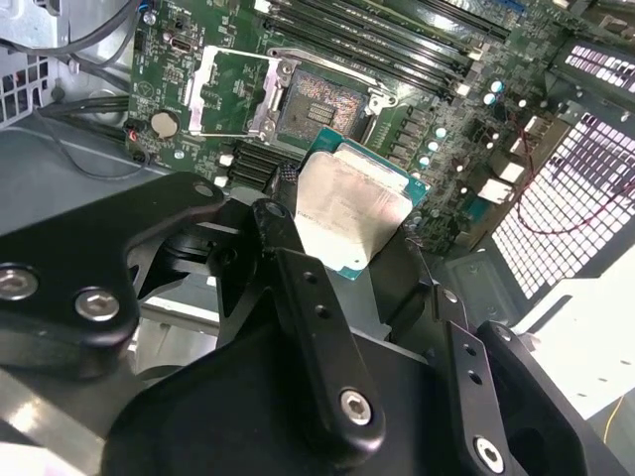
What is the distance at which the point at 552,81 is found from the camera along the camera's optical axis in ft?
0.943

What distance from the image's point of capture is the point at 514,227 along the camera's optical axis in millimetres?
299

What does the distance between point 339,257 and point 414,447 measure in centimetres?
8.9

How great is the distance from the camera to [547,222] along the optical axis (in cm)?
26.7

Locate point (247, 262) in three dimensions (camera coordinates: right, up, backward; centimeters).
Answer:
(-1.8, -0.7, -10.4)

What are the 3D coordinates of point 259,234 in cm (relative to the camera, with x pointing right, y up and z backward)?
(-1.4, 0.0, -10.0)

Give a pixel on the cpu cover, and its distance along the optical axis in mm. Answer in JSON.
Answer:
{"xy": [233, 89], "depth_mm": 297}

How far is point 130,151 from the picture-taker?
1.070 feet

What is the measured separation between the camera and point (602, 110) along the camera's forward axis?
0.249 metres

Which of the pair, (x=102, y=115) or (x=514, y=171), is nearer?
(x=514, y=171)

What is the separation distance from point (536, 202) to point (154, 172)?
11.82 inches

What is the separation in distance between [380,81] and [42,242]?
0.267 meters

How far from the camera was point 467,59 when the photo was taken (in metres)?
0.275

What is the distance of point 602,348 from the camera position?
47.7 centimetres

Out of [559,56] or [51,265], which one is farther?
[559,56]

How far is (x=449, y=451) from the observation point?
0.066 meters

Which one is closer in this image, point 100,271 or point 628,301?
point 100,271

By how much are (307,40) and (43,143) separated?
0.723ft
